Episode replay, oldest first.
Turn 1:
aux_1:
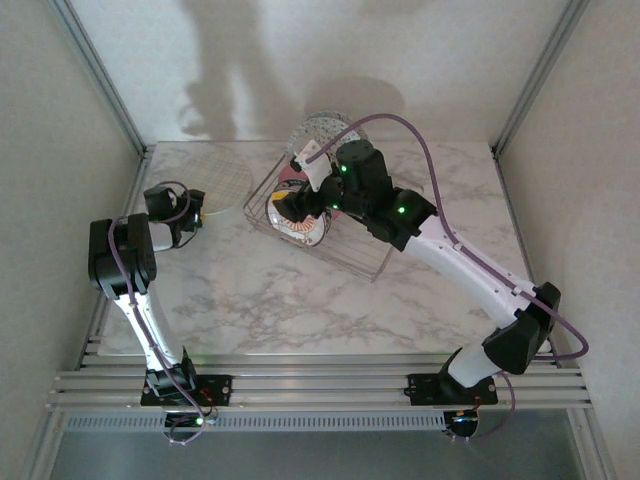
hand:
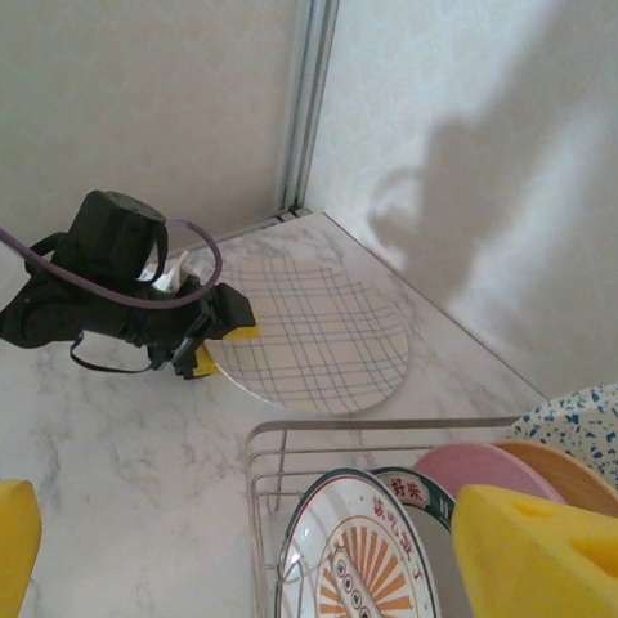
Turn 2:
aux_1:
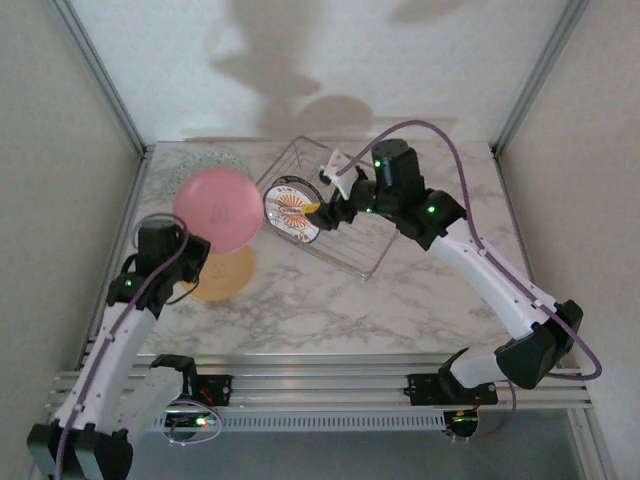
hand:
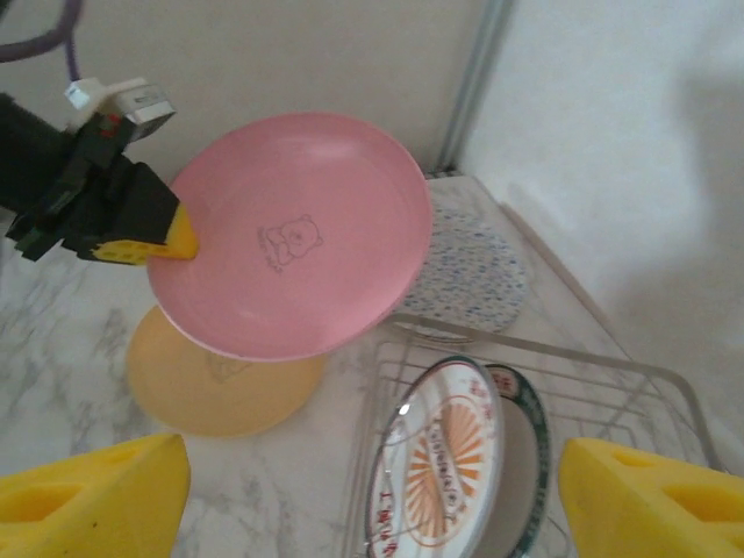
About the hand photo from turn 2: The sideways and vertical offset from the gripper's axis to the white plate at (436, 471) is 4.7 cm to the right and 20.5 cm down.
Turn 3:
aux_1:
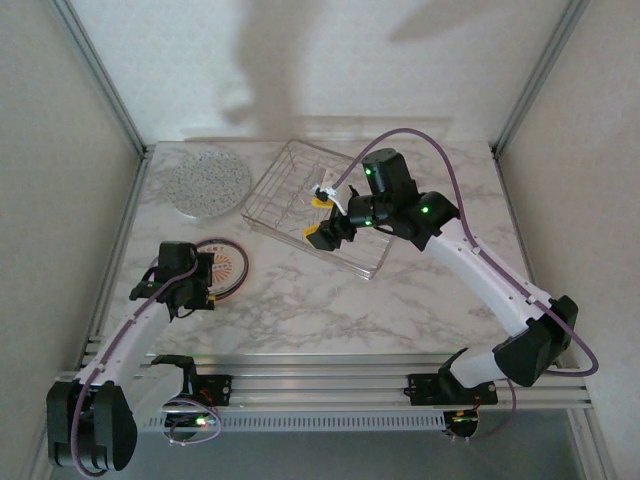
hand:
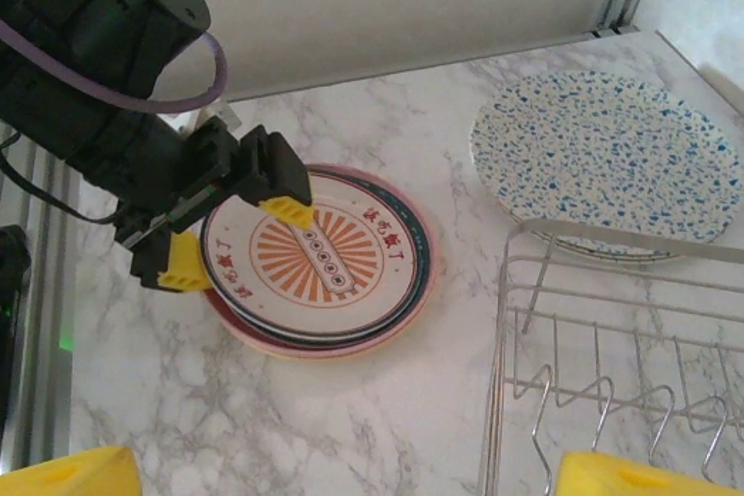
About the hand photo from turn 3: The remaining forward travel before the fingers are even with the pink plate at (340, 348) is 28.3 cm.
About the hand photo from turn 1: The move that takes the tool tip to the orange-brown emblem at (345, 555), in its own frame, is 6.8 cm to the right, 22.4 cm down and 17.7 cm forward.
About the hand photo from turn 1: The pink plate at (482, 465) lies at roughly 32.2 cm from the camera.
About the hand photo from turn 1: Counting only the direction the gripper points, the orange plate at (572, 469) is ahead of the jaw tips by 16.9 cm.
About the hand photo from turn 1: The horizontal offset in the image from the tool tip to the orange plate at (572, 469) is 19.6 cm to the right.
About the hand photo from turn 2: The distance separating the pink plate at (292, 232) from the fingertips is 26.2 cm.
